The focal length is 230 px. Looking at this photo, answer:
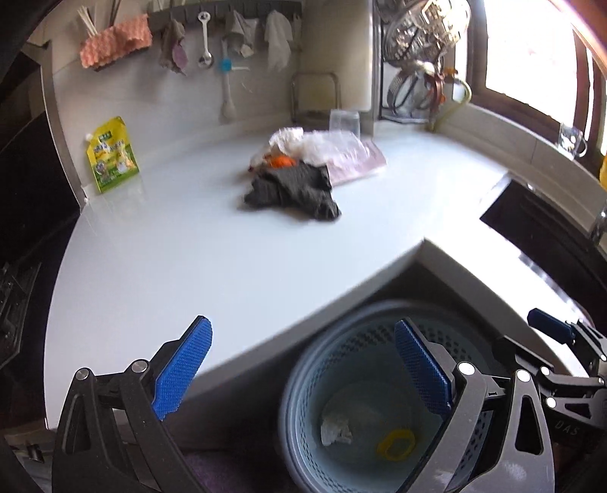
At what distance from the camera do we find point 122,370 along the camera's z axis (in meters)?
0.133

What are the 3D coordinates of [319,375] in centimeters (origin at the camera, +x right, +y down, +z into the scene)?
(2.1, 16.5, 26.5)

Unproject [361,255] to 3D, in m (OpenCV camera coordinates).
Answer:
(0.058, 0.009, 0.225)

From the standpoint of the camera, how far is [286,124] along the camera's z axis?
66.1cm

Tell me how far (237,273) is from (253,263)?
0.72 inches

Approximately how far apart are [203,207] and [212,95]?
41.9cm

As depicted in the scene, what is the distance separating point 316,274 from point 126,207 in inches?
15.12

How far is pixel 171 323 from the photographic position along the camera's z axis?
0.568ft

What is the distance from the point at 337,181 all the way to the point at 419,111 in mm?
501

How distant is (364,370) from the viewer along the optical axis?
1.134 feet

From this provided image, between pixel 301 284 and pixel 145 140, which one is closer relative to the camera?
pixel 301 284

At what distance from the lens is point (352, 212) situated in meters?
0.281

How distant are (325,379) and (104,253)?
1.221ft

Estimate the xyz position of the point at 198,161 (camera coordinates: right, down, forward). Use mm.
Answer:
(-238, -195, 466)

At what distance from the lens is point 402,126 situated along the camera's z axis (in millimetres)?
580

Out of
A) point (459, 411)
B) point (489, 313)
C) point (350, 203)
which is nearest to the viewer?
point (459, 411)

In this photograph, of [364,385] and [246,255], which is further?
[364,385]

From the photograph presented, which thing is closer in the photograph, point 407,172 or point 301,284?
point 301,284

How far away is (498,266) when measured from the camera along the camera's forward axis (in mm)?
200

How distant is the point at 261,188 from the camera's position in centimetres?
28.6

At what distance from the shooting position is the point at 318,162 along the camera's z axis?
34.7 centimetres

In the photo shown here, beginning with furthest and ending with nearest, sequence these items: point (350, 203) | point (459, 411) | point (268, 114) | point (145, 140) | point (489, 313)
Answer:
point (268, 114)
point (145, 140)
point (350, 203)
point (489, 313)
point (459, 411)

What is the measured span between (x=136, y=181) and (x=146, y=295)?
399mm
